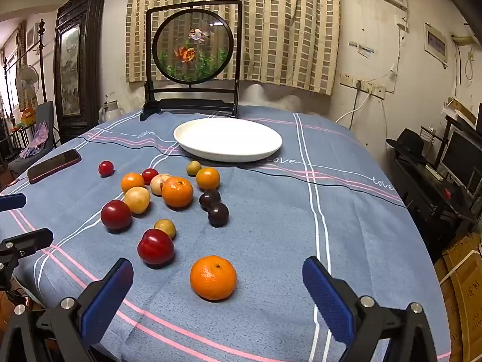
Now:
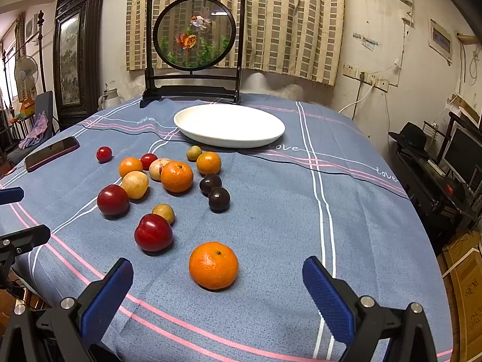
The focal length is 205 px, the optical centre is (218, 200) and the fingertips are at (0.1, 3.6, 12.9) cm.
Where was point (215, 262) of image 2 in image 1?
[214, 275]
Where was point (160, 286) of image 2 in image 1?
[163, 297]
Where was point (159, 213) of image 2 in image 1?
[161, 228]
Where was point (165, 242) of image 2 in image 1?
[167, 256]
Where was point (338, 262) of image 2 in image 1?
[333, 272]
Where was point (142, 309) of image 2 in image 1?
[146, 319]
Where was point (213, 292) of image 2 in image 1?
[213, 302]
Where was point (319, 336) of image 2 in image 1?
[314, 342]
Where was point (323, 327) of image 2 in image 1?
[318, 334]
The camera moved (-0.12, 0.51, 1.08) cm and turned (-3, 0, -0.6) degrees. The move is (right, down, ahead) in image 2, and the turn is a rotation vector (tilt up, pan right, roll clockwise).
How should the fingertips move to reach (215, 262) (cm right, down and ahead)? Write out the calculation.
Match in image 1: (214, 275)
Lens distortion: small
Without the rotation = (214, 275) rotated by (3, 0, 0.6) degrees = (213, 263)
Disparity in x = 213 − 215 = -2 px, too small to triangulate
Estimated depth ≈ 16.5 cm
Right of the camera ≈ -0.3 cm
Down from the camera ≈ 5.2 cm
Offset = (right, down, depth) − fingertips = (-0.3, 5.2, 16.5) − (0.1, 3.6, 12.9) = (-0.4, 1.6, 3.6) cm
Between the fingers? no
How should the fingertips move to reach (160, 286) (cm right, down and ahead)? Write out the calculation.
Match in image 1: (163, 297)
Lens distortion: too large to triangulate
Estimated depth ≈ 16.4 cm
Right of the camera ≈ -5.1 cm
Down from the camera ≈ 7.6 cm
Offset = (right, down, depth) − fingertips = (-5.1, 7.6, 16.4) − (0.1, 3.6, 12.9) = (-5.2, 4.0, 3.5) cm
Between the fingers? no
